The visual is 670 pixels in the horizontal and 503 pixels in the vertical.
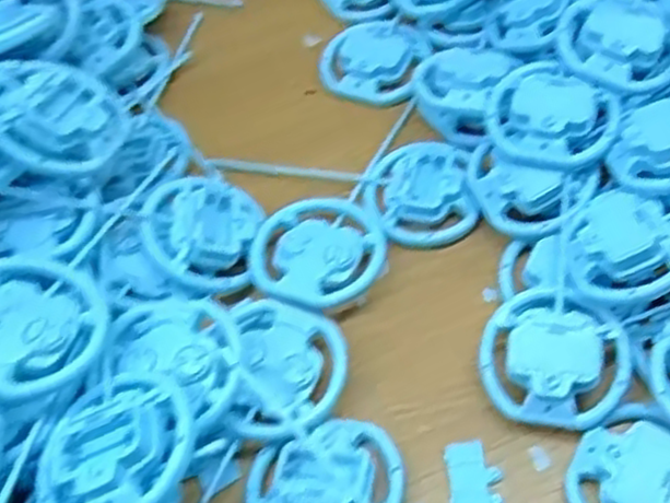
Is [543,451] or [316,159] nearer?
[543,451]

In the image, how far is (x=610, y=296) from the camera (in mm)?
549

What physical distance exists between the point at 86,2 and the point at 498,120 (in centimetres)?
42.7

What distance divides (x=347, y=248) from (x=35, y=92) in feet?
0.867

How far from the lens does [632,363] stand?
0.558m

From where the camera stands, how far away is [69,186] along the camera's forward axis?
2.128ft

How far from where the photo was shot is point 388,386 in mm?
599

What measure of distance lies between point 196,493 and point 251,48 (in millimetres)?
986

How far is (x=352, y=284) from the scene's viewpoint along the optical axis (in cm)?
63.2

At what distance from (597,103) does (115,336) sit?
1.336ft

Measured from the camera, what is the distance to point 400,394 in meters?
0.591

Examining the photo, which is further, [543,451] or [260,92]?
[260,92]

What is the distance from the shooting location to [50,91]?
0.635 m

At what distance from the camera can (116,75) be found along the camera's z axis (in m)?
0.812

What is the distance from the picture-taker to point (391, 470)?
546 mm

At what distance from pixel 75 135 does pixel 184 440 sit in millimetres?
261

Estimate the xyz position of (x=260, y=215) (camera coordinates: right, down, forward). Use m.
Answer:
(-0.061, -0.030, 0.684)

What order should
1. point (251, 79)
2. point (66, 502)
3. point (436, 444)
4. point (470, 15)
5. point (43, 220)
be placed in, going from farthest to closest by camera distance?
point (251, 79) → point (470, 15) → point (43, 220) → point (436, 444) → point (66, 502)

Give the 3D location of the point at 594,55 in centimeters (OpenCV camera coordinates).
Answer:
(21.1, -16.0, 62.3)

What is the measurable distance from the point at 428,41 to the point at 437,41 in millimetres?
10

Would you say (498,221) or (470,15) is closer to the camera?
(498,221)

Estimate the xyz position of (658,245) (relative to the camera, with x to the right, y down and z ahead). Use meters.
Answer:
(0.225, -0.004, 0.527)

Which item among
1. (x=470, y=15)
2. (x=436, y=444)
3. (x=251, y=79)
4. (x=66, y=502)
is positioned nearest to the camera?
(x=66, y=502)
